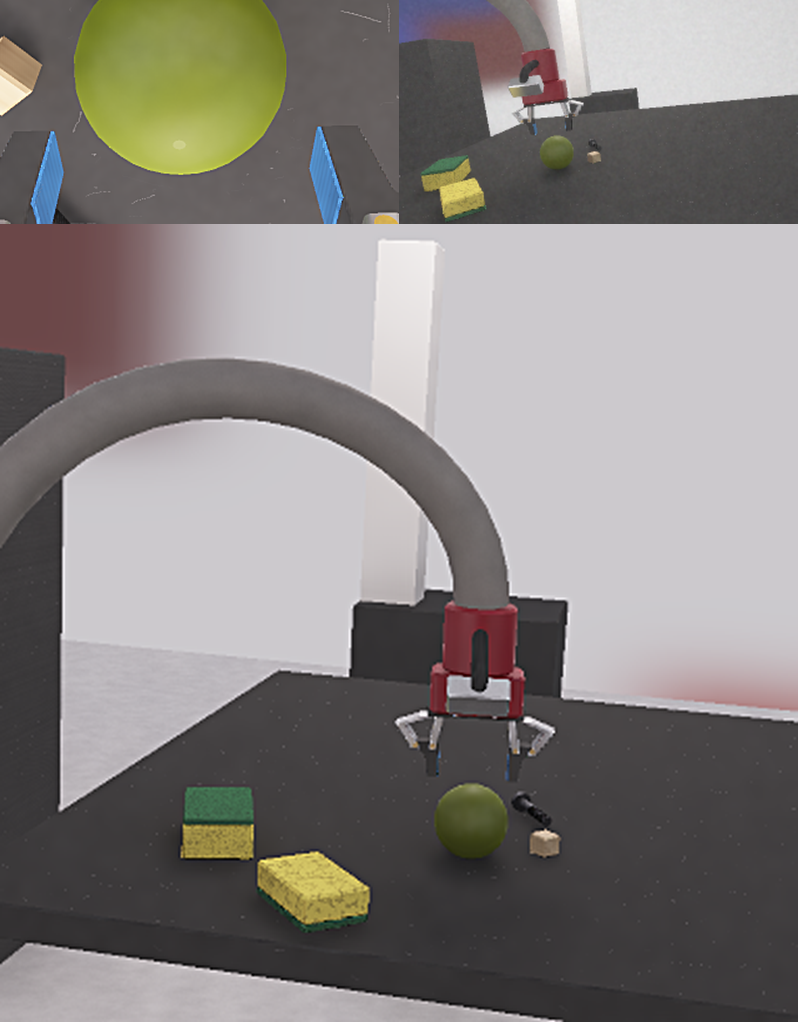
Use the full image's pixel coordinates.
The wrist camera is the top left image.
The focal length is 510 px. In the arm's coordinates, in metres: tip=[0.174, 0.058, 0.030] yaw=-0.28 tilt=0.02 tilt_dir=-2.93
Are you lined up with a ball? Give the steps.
Ball: at (180, 68)
Where the gripper would land: (186, 115)
Gap right in the image ≈ -0.001 m
Gap up in the image ≈ 0.011 m
Image right, in the arm's axes = (cos(yaw), sin(yaw)) = (cos(-0.28), sin(-0.28)) = (0.961, -0.276)
Image up, in the arm's axes = (-sin(yaw), cos(yaw)) = (0.276, 0.961)
Move = gap right · image right + gap up · image up = -0.001 · (0.961, -0.276) + 0.011 · (0.276, 0.961) = (0.002, 0.011) m
Goal = tip + move = (0.174, 0.058) + (0.002, 0.011) = (0.176, 0.069) m
Length of the move = √(0.002² + 0.011²) = 0.011 m
Lined up (within 0.02 m)? 0.011 < 0.02, so yes
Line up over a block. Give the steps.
Block: at (1, 76)
Where the gripper would land: (186, 115)
Gap right in the image ≈ -0.067 m
Gap up in the image ≈ -0.025 m (measured parallel to the ground, though from here the point appears above the landing spot)
Image right, in the arm's axes = (cos(yaw), sin(yaw)) = (cos(-0.28), sin(-0.28)) = (0.961, -0.276)
Image up, in the arm's axes = (-sin(yaw), cos(yaw)) = (0.276, 0.961)
Move = gap right · image right + gap up · image up = -0.067 · (0.961, -0.276) + (-0.025) · (0.276, 0.961) = (-0.071, -0.006) m
Goal = tip + move = (0.174, 0.058) + (-0.071, -0.006) = (0.103, 0.052) m
Length of the move = √((-0.071)² + (-0.006)²) = 0.071 m
Lined up to begin with (within 0.02 m)? 0.071 ≥ 0.02, so no
